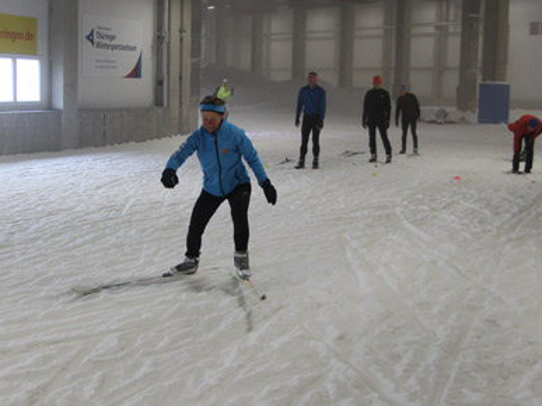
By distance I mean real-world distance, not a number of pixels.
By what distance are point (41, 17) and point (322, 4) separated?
3483cm

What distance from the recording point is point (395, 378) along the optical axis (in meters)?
5.07

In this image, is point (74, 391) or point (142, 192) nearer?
point (74, 391)

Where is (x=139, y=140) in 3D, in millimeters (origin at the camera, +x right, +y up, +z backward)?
(-3629, 1717, -22741)

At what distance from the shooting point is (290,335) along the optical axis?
582cm

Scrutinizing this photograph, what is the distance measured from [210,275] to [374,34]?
51.2 metres

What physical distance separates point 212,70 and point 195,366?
54.4 metres

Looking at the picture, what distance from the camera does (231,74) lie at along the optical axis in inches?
2275

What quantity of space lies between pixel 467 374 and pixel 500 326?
113 cm

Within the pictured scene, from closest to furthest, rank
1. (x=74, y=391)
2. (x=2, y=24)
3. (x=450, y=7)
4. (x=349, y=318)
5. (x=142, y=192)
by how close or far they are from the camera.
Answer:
(x=74, y=391), (x=349, y=318), (x=142, y=192), (x=2, y=24), (x=450, y=7)

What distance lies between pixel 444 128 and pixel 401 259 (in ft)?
82.4

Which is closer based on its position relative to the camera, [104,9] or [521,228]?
[521,228]

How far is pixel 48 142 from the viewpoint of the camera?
19.1 meters

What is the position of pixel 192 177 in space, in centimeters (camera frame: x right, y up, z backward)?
(-141, 47, -1488)

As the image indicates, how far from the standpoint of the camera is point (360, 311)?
21.4ft

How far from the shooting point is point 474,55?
130ft

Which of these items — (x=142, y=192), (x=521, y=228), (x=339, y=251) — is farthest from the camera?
(x=142, y=192)

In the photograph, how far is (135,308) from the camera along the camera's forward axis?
6344mm

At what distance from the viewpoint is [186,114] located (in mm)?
25476

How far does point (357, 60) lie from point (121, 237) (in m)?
50.0

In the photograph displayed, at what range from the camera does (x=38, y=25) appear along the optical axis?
19006 mm

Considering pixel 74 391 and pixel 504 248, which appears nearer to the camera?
pixel 74 391

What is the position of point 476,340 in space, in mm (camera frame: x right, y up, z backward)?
(1428, -959, -5850)
